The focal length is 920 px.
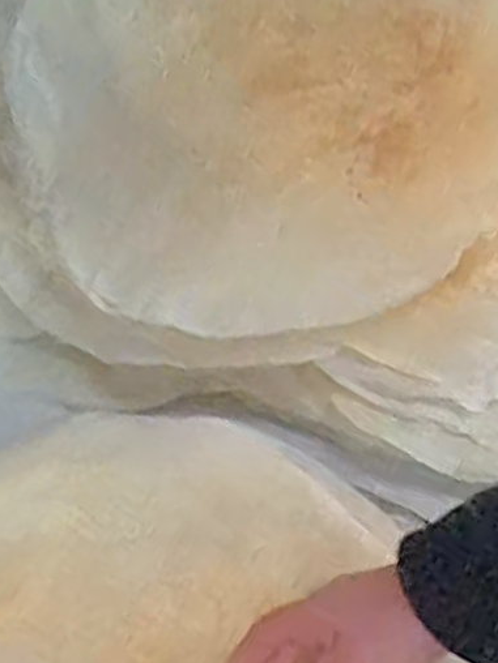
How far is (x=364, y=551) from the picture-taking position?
1.733ft

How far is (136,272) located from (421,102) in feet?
0.664

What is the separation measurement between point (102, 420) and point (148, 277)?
0.096 m

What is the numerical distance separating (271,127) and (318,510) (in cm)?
23.8

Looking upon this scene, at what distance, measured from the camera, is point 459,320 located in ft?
1.833

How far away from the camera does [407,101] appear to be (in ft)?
1.819

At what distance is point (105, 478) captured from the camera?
0.564 metres

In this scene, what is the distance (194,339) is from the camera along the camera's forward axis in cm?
56.4

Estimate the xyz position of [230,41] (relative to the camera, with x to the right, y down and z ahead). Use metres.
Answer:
(-0.011, -0.186, 0.599)

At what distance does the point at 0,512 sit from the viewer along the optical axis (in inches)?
22.01

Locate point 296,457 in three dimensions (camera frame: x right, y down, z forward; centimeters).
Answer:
(2.8, 7.6, 55.4)

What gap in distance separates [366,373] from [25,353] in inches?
9.37

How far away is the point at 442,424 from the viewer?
1.850ft

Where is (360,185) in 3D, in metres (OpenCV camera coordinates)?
(0.068, -0.088, 0.559)

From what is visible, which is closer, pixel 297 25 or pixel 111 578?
pixel 111 578

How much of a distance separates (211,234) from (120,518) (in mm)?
179

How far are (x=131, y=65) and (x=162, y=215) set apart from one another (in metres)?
0.105

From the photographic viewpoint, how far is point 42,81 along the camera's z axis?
0.643 meters

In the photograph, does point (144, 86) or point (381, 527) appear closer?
point (381, 527)

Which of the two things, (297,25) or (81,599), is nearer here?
(81,599)

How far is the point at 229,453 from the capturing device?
555mm
